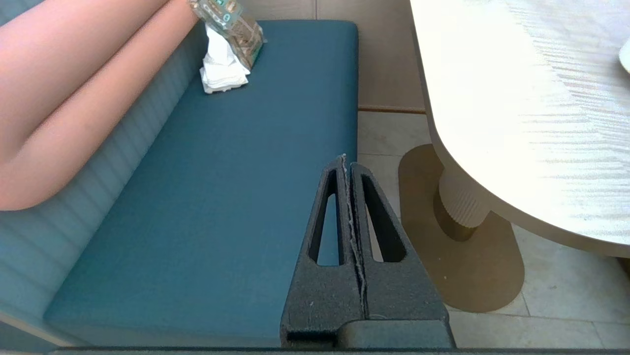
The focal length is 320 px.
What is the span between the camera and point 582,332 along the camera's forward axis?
3.068 feet

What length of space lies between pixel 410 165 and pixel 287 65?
0.69 metres

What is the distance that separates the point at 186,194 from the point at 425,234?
2.729 feet

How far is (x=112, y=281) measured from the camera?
56.9 centimetres

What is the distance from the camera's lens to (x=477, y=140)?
1.183 feet

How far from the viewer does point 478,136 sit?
1.195 feet

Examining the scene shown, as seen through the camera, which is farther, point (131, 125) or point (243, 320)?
point (131, 125)

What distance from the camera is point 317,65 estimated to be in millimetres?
1028

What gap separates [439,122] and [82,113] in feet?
1.97

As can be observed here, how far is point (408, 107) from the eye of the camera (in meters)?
1.58

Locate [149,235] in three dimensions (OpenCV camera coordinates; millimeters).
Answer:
(-327, 108, 627)

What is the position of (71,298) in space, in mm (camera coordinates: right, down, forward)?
(-431, 209, 558)

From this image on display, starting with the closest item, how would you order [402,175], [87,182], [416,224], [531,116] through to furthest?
[531,116]
[87,182]
[416,224]
[402,175]

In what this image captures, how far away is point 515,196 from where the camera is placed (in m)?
0.31

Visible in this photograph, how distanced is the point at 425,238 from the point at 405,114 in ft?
2.36

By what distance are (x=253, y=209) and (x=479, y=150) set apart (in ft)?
1.45

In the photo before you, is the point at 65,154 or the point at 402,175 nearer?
the point at 65,154

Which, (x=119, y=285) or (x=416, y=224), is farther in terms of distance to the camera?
(x=416, y=224)

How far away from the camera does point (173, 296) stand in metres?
0.55

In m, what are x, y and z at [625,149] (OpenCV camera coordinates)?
(0.346, -0.034, 0.350)

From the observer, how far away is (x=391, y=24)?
51.49 inches

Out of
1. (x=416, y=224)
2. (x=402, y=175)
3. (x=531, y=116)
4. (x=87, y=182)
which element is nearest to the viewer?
(x=531, y=116)

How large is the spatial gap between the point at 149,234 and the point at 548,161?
65.7cm
